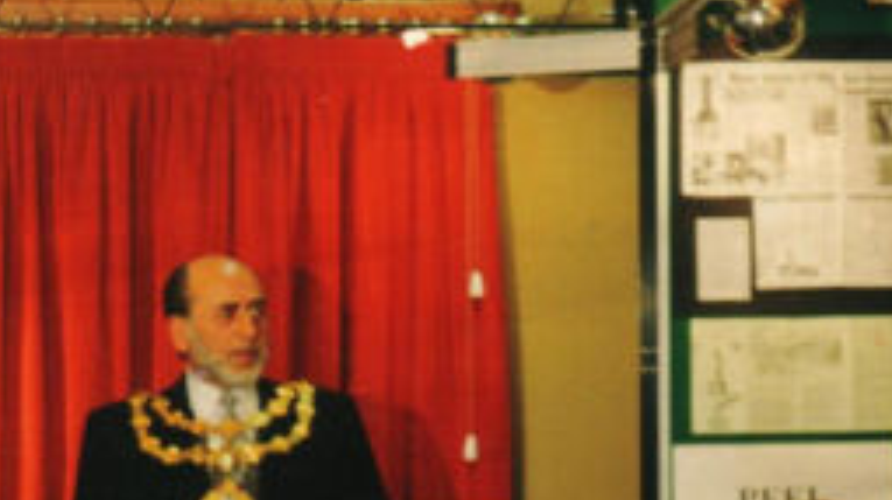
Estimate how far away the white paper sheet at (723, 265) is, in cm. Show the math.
Opposite edges: (722, 216), (722, 303)
Physical span ≈ 17.2 cm
Apparent span = 303 − 216 = 87 px
Focal length ≈ 1720 px
Distance from the camera = focal length × physical span / apparent span = 1720 × 17.2 / 87 = 340.0 cm
